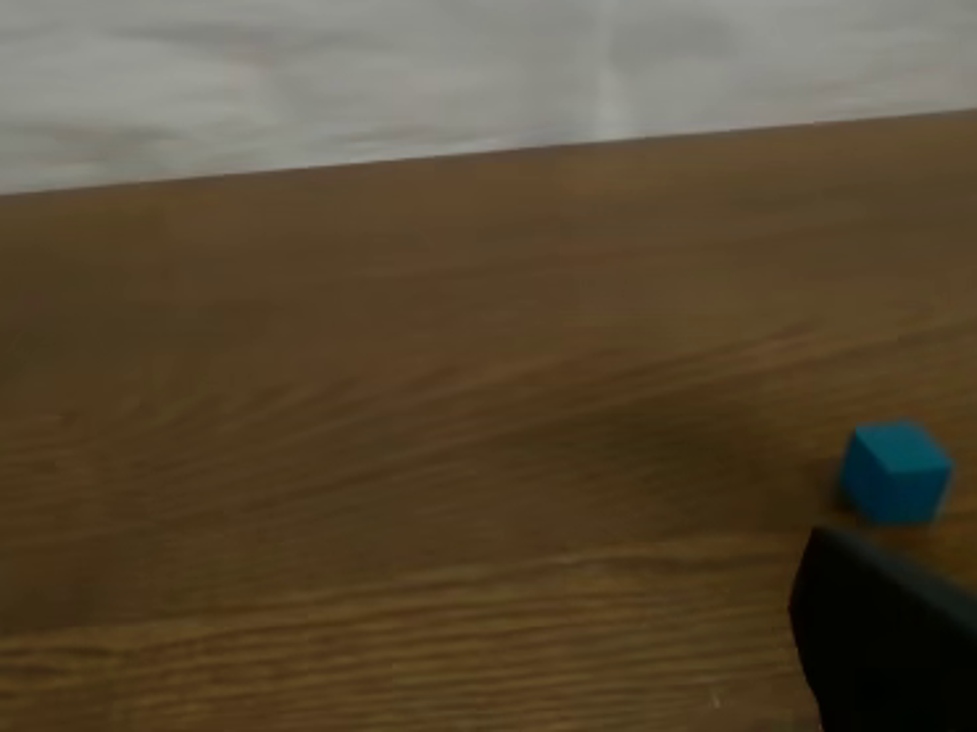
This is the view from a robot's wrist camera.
- the blue cube horizontal side vs hand: right
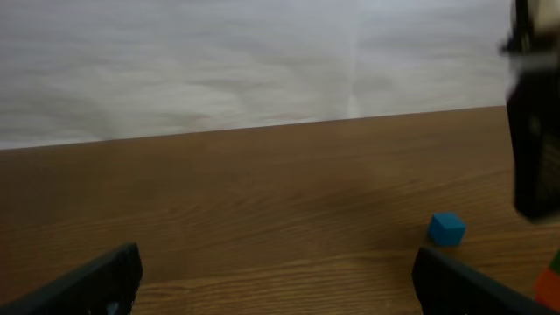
- the single blue cube horizontal side vs hand: right
